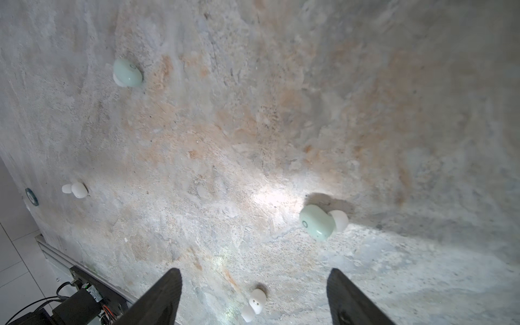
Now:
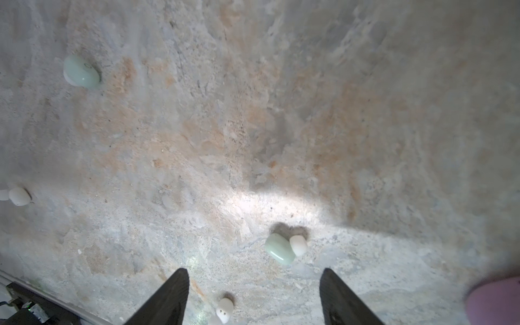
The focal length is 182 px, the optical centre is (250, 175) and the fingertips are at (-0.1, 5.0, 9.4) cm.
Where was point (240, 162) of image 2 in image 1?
[273, 149]
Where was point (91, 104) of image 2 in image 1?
[135, 103]
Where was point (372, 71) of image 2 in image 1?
[427, 33]
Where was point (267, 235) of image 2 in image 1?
[302, 225]
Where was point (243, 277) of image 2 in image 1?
[276, 268]
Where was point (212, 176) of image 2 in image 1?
[244, 164]
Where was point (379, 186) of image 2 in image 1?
[436, 167]
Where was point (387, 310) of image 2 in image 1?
[445, 313]
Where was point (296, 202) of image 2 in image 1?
[333, 189]
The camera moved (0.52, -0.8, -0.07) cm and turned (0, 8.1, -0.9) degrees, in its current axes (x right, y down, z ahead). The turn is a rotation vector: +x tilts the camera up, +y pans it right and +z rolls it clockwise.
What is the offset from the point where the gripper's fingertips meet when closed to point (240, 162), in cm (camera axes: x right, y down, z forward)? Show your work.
Same point in image 1: (273, 149)
Lens distortion: small
Corrected for the turn = (273, 149) rotated by (0, -8.1, 0.9) degrees = (248, 149)
Shift in y = 149 - 162 = -13 px
Pixels from centre = 149 - 175 = -26 px
Depth = (focal length × move down - pixels from centre × move ahead) / shift = (182 × (-0.8) - (-26) × (-0.07)) / (-13) = (-145.6 - 1.82) / (-13) = -147.42 / (-13) = 11.3 cm
Right of the camera = (x - centre x) × depth / focal length = (240 - 250) × 11.3 / 182 = -0.6 cm
Down from the camera = (y - centre y) × depth / focal length = (162 - 175) × 11.3 / 182 = -0.8 cm
From the fingertips = (right, down, depth) - fingertips = (-0.6, -0.8, 11.3) - (-0.1, 5.0, 9.4) = (-0.5, -5.8, 1.9) cm
Between the fingers? no
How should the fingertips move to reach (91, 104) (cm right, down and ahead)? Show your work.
Same point in image 1: (135, 103)
Lens distortion: small
Corrected for the turn = (135, 103) rotated by (0, -8.1, 0.9) degrees = (97, 93)
Shift in y = 93 - 104 = -11 px
Pixels from centre = 93 - 175 = -82 px
Depth = (focal length × move down - pixels from centre × move ahead) / shift = (182 × (-0.8) - (-82) × (-0.07)) / (-11) = (-145.6 - 5.74) / (-11) = -151.34 / (-11) = 13.8 cm
Right of the camera ≈ -12.1 cm
Down from the camera ≈ -5.1 cm
From the fingertips = (right, down, depth) - fingertips = (-12.1, -5.1, 13.8) - (-0.1, 5.0, 9.4) = (-12.0, -10.1, 4.4) cm
Between the fingers? no
